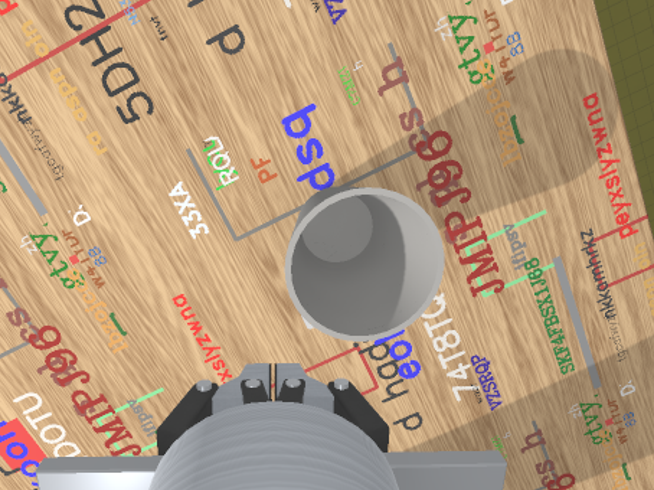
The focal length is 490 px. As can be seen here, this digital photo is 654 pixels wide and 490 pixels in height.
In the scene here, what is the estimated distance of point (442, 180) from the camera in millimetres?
327

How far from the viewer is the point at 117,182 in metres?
0.302

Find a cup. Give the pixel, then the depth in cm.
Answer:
[363,263], 31.4 cm

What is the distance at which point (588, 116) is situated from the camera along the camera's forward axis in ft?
1.078

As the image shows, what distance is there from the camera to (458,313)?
0.351 meters

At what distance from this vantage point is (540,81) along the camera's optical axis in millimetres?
320

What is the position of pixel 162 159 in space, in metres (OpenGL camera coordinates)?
(-0.104, 0.053, -0.302)

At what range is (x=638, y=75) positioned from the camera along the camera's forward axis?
114.1 cm

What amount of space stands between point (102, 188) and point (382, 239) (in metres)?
0.180

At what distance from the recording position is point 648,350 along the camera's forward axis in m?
0.376

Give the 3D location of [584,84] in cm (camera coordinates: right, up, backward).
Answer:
(15.7, 9.7, -32.3)

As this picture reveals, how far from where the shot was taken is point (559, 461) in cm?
39.2
